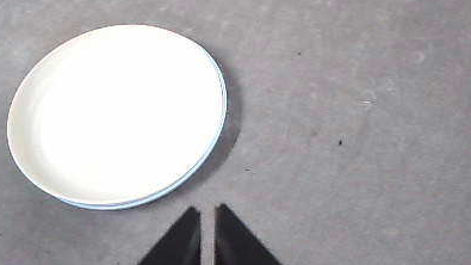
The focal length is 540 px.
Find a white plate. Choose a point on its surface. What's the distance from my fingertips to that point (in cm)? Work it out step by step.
Where the fingertips would meet: at (209, 224), depth ≈ 12.3 cm
White plate: at (117, 115), depth ≈ 51.9 cm
Ahead = object depth - fingertip depth = 51.9 - 12.3 = 39.6 cm
Right of the fingertips ≈ -8.6 cm
Down from the fingertips ≈ -1.0 cm
Straight-line distance = √(ahead² + right² + down²) = √(39.6² + (-8.6)² + (-1.0)²) = 40.5 cm
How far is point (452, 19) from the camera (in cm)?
52.2
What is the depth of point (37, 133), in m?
0.523
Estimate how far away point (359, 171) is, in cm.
45.4
